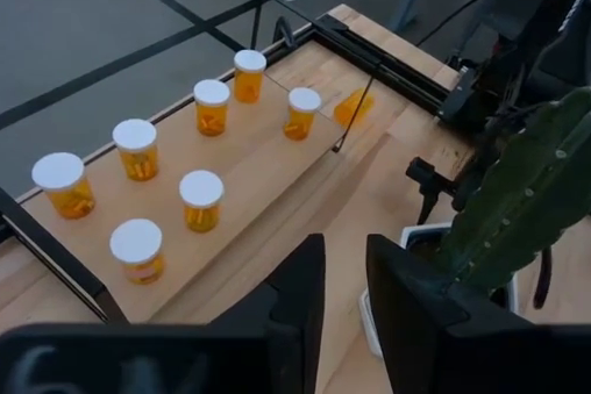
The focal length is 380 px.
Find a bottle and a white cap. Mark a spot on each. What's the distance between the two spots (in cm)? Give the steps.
Bottle: at (58, 172), depth ≈ 36.8 cm
White cap: at (200, 186), depth ≈ 39.8 cm
Gap in the image plane ≈ 13.3 cm
Depth gap = 39.8 - 36.8 = 3.0 cm
Total distance = √(gap in the image plane² + depth gap²) = √(13.3² + 3.0²) = 13.6 cm
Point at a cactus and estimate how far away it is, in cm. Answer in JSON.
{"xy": [557, 166], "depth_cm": 23.1}
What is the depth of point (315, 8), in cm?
248.7
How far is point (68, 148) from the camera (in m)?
1.493
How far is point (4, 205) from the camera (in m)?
0.269
